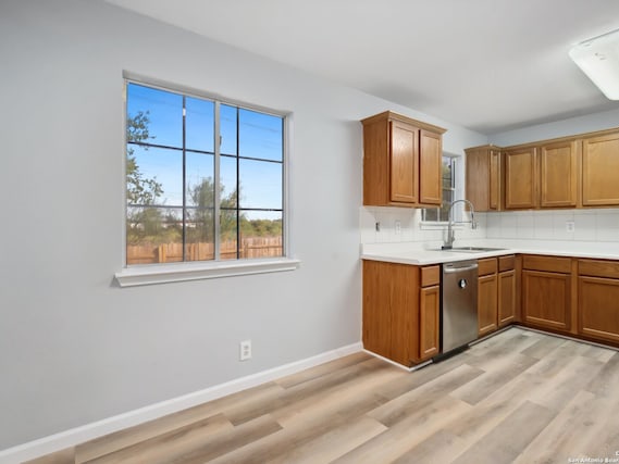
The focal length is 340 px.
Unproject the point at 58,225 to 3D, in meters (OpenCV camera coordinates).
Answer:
(-1.31, -0.03, 1.77)

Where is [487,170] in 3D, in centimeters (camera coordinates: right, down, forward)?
(217, -75, 404)

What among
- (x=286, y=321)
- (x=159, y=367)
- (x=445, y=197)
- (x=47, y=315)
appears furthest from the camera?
(x=445, y=197)

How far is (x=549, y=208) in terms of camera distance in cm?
377

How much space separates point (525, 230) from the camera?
167 inches

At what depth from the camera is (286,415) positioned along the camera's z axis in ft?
6.77

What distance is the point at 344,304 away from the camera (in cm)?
300

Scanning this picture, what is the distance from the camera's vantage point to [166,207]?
218 centimetres

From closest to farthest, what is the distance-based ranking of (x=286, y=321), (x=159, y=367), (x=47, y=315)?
(x=47, y=315) < (x=159, y=367) < (x=286, y=321)

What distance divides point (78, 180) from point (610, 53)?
3385 millimetres

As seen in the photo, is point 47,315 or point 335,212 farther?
point 335,212

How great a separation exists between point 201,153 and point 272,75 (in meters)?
0.83

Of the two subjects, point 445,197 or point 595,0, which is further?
point 445,197

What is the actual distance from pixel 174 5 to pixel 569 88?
3265mm

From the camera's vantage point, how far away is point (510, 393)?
7.53 ft

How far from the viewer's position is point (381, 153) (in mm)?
2944

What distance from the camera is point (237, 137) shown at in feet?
8.18

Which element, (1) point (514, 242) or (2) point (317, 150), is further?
(1) point (514, 242)

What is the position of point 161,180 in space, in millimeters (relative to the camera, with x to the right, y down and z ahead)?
(-953, -329, 2174)

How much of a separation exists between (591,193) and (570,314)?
4.14ft

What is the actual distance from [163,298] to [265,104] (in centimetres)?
154

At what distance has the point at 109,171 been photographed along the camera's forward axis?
1.91 metres

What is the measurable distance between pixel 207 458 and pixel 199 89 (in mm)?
2161
